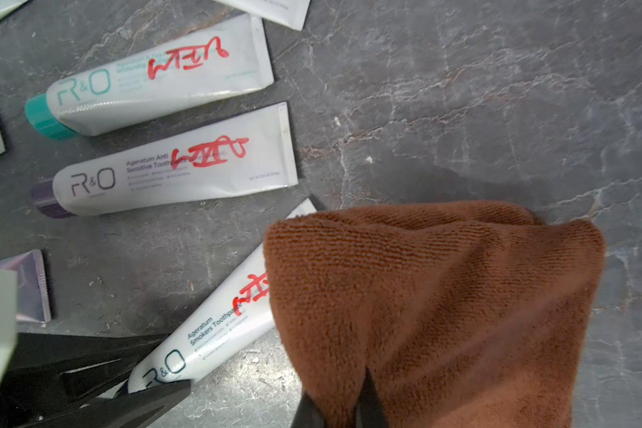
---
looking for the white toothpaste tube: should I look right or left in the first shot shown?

left

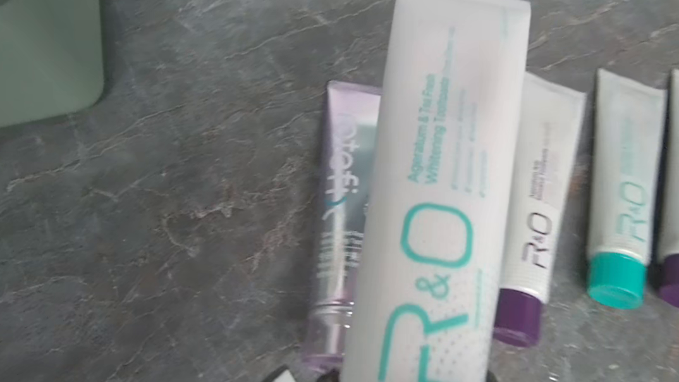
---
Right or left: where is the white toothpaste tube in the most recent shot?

right

